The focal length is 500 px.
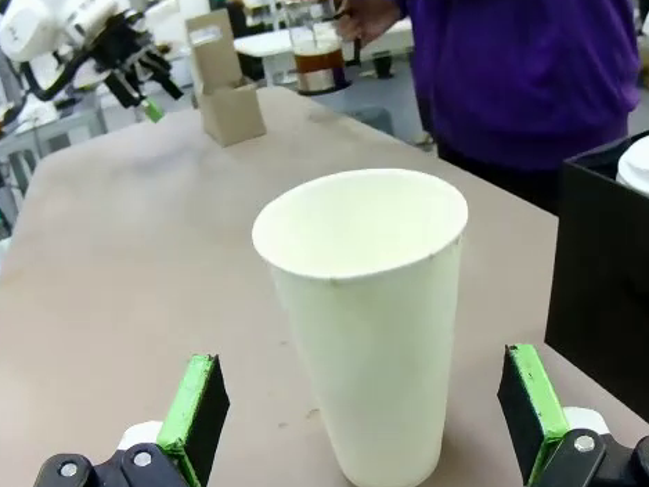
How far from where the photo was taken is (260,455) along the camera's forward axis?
0.977ft

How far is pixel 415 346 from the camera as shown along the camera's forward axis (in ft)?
0.642

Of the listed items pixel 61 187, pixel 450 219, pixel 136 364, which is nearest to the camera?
pixel 450 219

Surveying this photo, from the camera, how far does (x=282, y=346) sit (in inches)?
15.21

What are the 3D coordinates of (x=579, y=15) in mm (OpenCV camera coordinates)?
(301, -269, 503)

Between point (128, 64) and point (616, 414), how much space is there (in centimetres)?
74.8

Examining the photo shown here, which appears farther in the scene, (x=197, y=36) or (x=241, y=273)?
(x=197, y=36)

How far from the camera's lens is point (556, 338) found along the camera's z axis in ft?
1.075

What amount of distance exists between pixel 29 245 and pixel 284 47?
142.1 centimetres

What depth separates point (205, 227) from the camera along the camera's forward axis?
585 mm

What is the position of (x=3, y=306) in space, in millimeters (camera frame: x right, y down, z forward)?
(-374, 75, 504)

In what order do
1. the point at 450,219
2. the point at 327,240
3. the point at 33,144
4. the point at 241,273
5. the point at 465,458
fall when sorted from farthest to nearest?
the point at 33,144 → the point at 241,273 → the point at 465,458 → the point at 327,240 → the point at 450,219

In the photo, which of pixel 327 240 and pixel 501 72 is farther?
pixel 501 72

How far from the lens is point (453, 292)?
0.650 feet

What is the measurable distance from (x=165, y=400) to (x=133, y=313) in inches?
5.23

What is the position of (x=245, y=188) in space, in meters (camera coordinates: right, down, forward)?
(-0.105, -0.072, 0.663)

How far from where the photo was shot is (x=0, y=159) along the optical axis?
81.43 inches

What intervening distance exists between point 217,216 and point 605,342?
0.455m

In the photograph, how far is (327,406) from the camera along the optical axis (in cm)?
23.0

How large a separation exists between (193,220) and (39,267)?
211mm

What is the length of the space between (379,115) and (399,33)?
2.222ft

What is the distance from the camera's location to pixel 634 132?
3.064 metres
